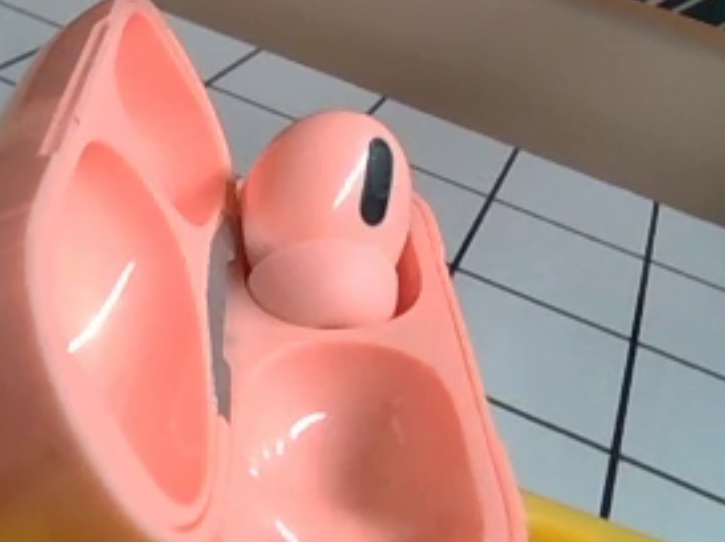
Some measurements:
If I tell a helper to swap the lid with the earbud at (327, 195), in which direction would they carry the earbud at (327, 195) across the image, right or left? Left.
If I put my fingers on the right side of the earbud at (327, 195), from the camera's view, are they between the earbud at (327, 195) and the lid? No.
Does the lid miss out on being the less distant of it and the earbud at (327, 195) from the lens? No.
